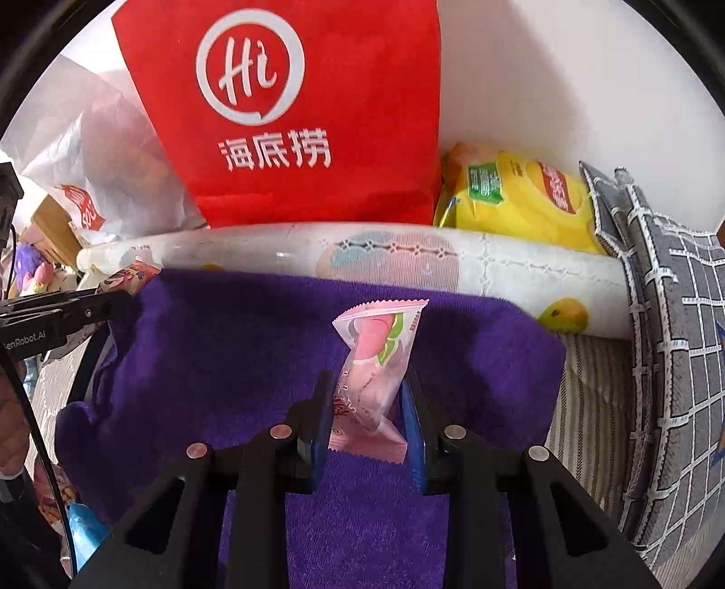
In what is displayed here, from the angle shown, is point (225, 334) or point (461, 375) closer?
point (461, 375)

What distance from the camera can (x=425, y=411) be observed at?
85 millimetres

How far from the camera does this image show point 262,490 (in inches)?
2.03

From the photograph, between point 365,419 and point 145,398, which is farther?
point 145,398

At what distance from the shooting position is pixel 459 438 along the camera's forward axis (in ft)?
0.235

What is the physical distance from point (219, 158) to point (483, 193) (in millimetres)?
203

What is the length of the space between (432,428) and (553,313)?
0.391ft

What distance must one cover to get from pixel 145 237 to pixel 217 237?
4.55 inches

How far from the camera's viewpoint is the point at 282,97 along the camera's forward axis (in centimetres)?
12.4

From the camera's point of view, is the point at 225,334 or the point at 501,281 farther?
the point at 225,334

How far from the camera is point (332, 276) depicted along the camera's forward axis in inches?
6.35

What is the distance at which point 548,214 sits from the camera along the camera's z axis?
172mm

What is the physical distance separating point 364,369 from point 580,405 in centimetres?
14.9

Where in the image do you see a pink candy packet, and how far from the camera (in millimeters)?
(374, 376), 105 millimeters

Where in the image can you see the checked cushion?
(670,317)

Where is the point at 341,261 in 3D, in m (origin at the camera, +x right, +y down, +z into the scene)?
(-0.016, -0.028, 0.161)

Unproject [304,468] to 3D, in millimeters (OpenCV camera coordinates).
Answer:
(-17, 43, 65)

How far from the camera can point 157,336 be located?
187 millimetres

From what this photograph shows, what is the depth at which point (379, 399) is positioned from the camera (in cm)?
10.1
